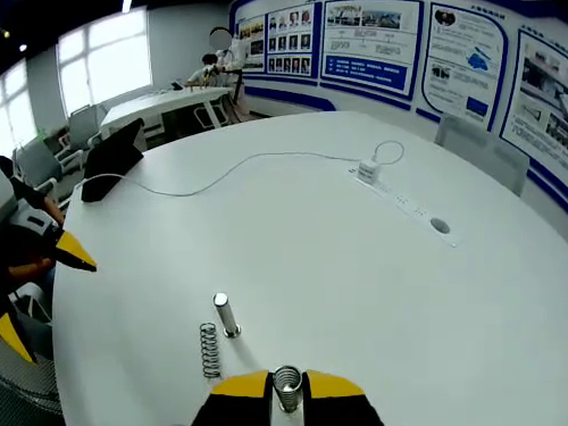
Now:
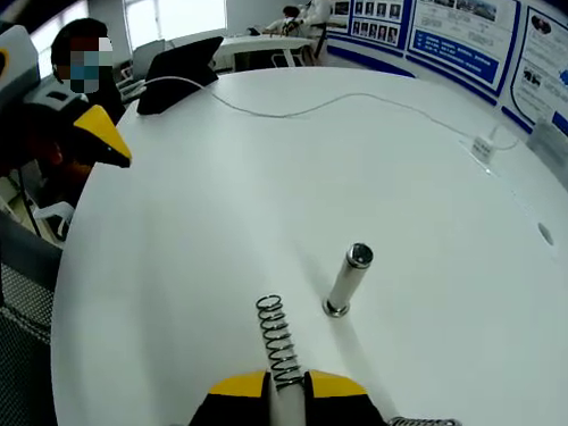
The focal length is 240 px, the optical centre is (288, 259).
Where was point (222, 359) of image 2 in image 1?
[176, 376]
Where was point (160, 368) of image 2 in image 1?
[142, 390]
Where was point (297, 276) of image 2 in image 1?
[212, 319]
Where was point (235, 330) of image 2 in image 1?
[181, 358]
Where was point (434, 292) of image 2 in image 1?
[310, 309]
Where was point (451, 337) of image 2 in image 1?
[328, 337]
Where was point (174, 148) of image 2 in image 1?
[119, 237]
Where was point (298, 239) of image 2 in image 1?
[210, 294]
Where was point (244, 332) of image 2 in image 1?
[186, 358]
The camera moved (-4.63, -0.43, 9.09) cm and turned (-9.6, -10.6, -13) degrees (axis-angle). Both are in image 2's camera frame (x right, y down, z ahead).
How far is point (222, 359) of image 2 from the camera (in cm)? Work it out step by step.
In image 1: (176, 376)
Lens distortion: too large to triangulate
Depth: about 12.6 cm
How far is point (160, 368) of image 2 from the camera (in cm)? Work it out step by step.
In image 1: (142, 390)
Lens distortion: too large to triangulate
Depth: about 11.9 cm
